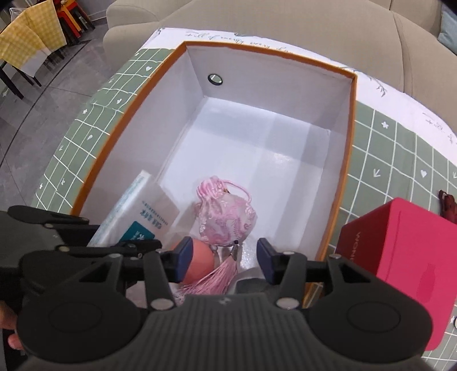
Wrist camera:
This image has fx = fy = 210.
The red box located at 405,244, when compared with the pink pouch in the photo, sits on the right.
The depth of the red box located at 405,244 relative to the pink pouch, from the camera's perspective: closer.
